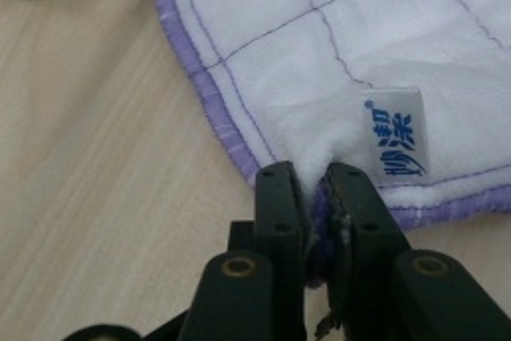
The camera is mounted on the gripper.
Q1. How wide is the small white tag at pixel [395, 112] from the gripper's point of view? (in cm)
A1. 1.4 cm.

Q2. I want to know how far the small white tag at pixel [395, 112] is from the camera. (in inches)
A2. 4.1 in.

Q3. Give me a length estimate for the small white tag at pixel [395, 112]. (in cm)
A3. 2.3 cm.

